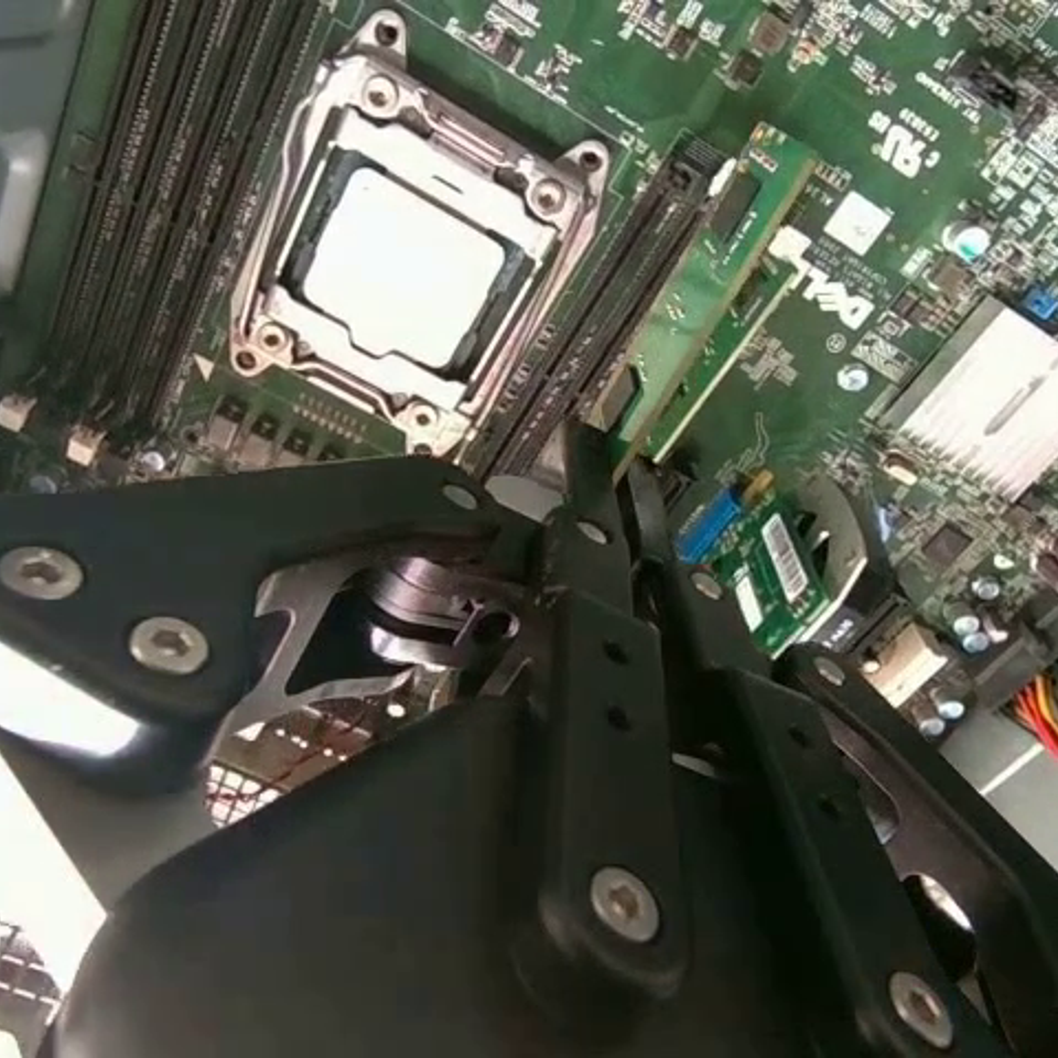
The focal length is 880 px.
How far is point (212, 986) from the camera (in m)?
0.055
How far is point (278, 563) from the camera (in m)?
0.091
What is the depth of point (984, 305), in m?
0.227
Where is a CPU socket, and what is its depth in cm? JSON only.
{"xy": [417, 252], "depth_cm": 22.3}
